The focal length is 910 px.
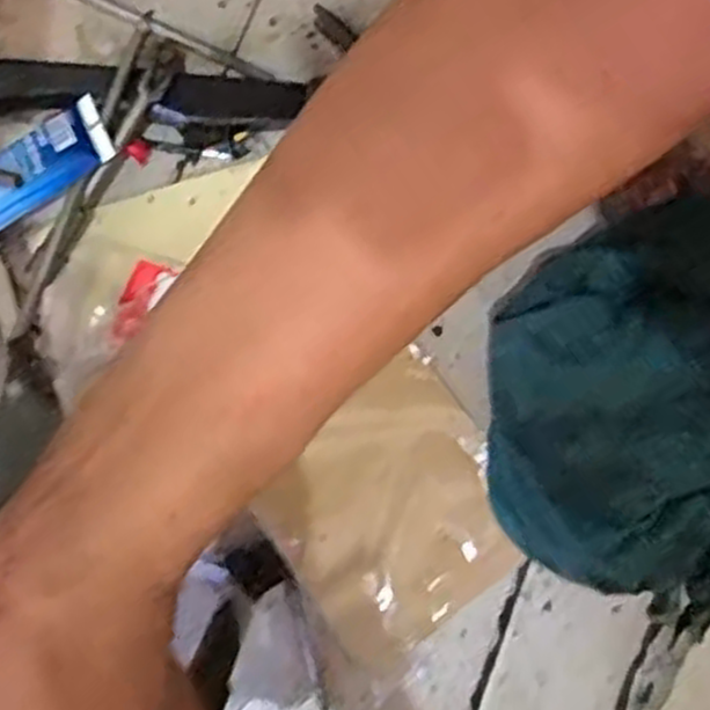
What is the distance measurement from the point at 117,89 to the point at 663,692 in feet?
1.625

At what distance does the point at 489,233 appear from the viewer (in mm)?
254

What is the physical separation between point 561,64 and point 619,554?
36.3 centimetres

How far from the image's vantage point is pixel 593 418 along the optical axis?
1.767ft

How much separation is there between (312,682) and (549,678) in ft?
0.465

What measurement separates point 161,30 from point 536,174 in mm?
406

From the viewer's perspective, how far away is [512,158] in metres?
0.247

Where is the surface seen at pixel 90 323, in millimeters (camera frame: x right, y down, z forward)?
(-170, -21, 579)

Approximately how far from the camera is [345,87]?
10.00 inches

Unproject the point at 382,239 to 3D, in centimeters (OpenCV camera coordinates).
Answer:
(0.7, -3.2, 24.2)

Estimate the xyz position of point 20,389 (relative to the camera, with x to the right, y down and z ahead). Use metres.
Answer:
(-0.130, 0.012, 0.351)

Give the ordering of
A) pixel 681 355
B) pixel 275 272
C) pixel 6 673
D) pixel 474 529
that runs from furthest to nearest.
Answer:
pixel 474 529 → pixel 681 355 → pixel 275 272 → pixel 6 673

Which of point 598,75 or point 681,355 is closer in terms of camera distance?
point 598,75

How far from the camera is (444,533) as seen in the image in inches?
22.64

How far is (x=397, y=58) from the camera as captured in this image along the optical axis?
24.9cm

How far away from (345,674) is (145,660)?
0.360 metres

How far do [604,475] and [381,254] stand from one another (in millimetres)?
337

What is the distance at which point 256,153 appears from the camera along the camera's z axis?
0.593 metres

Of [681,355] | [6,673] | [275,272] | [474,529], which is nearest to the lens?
[6,673]

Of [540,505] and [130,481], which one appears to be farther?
[540,505]

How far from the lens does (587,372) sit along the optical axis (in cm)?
54.0

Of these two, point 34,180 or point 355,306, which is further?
point 34,180

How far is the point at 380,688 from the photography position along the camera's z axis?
1.876 ft
